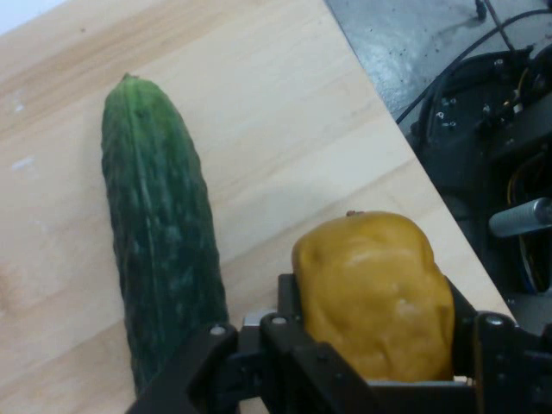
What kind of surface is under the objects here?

They are on a light-colored wooden surface with visible grain.

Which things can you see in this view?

A cucumber, a yellow pepper-like object, a black gripper, a wooden surface and some cables

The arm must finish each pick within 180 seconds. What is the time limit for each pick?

180 seconds

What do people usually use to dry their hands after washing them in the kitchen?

A towel

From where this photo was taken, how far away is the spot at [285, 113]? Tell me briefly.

About 241 millimeters.

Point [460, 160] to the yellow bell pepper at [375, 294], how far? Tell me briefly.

682 millimeters or so.

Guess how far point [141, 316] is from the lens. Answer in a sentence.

It's 188 millimeters away.

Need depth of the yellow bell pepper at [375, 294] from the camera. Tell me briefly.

146 millimeters.

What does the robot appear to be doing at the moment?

It seems to be gripping or picking up a yellow, pepper-like object.

